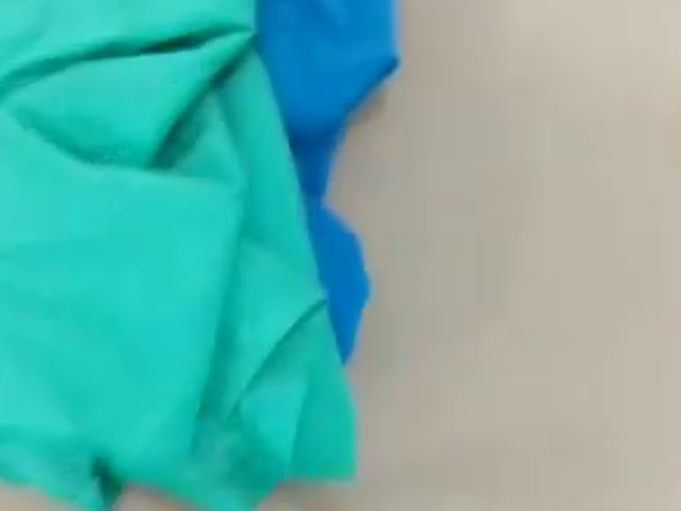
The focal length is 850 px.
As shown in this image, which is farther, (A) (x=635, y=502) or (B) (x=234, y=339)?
(A) (x=635, y=502)

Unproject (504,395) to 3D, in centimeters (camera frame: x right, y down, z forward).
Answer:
(7.8, 6.4, 38.9)

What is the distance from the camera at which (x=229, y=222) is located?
0.918ft

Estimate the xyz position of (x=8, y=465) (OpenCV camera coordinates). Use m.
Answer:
(-0.138, 0.087, 0.326)

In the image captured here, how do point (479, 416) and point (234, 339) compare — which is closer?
point (234, 339)

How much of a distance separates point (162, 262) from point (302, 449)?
0.08m

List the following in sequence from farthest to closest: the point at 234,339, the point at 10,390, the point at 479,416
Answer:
the point at 479,416 → the point at 234,339 → the point at 10,390

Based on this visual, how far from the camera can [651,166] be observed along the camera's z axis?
1.331 feet

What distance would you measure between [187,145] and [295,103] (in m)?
0.05

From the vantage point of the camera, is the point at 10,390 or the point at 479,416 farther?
the point at 479,416

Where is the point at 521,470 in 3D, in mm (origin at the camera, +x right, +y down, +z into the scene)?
(87, 100, 385)

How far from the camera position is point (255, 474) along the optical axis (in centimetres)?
30.7

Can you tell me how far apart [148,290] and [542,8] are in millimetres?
257

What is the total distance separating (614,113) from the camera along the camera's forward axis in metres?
0.41

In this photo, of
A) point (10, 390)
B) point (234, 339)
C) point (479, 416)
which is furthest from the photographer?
point (479, 416)

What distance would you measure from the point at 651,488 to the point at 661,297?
94 mm

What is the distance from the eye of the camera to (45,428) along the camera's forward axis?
245 millimetres

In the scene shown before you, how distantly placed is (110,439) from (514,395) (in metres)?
0.21

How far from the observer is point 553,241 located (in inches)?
15.67

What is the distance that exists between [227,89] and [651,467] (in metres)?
0.27

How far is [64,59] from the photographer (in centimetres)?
29.0

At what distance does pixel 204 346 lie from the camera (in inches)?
10.60

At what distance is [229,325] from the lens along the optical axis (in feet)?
0.91
